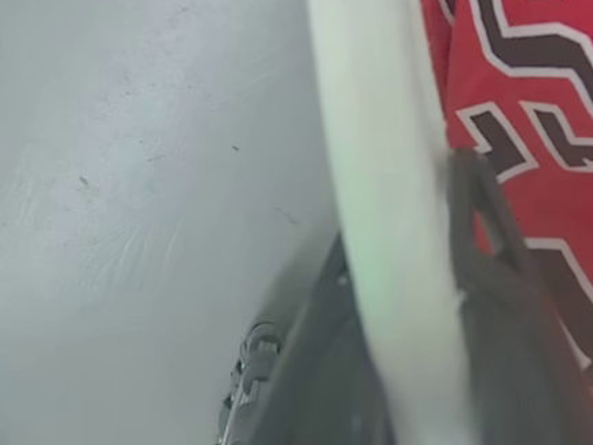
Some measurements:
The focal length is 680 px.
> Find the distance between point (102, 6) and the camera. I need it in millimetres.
398
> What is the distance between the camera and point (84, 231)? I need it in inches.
17.9
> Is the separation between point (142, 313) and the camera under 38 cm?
no
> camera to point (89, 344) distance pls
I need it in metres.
0.489
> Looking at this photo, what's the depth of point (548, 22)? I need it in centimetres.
15.1
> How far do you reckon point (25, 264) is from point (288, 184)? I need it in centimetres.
17.4
